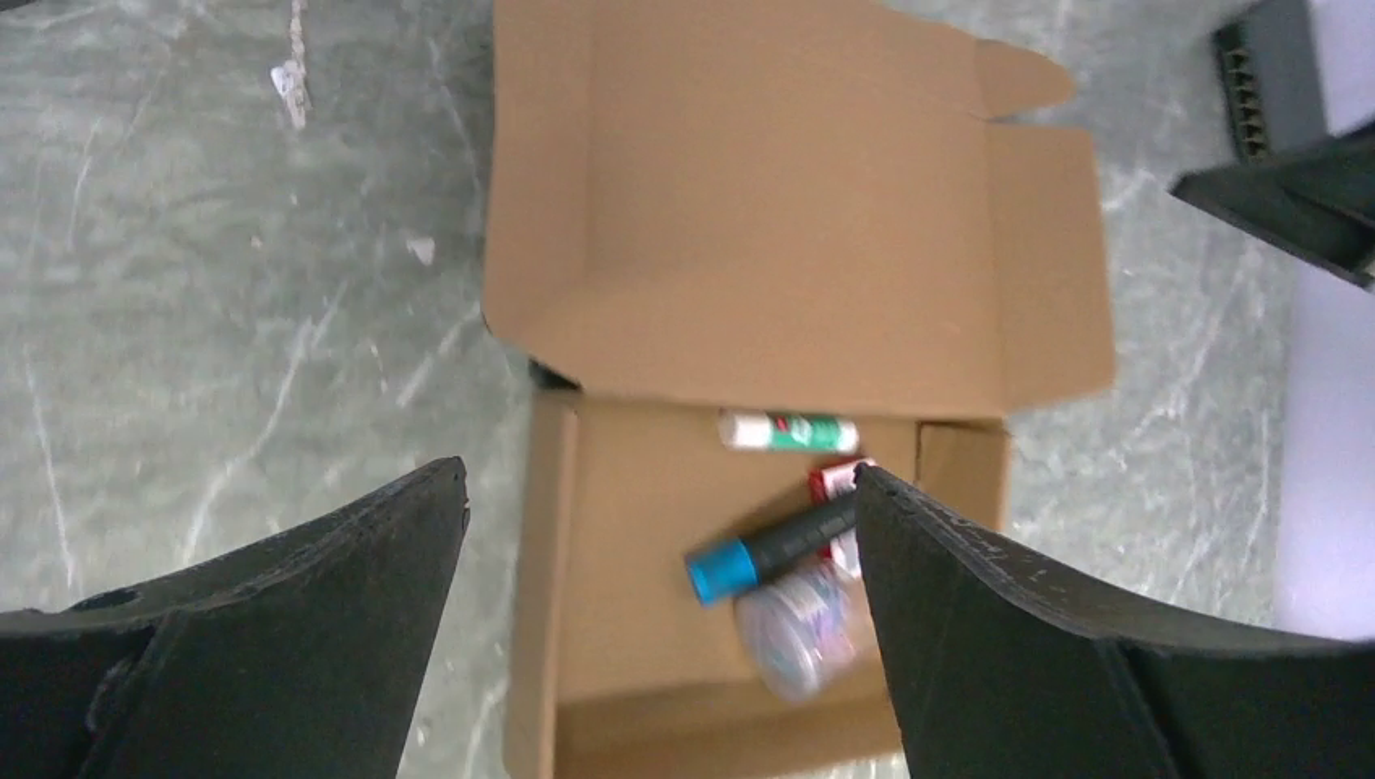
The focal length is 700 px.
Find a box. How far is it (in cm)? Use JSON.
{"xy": [785, 239], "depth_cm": 34.2}
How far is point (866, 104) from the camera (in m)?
0.376
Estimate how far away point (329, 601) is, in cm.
9.2
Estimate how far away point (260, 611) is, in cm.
7.8
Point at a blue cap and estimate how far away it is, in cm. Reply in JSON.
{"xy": [723, 572], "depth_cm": 36.7}
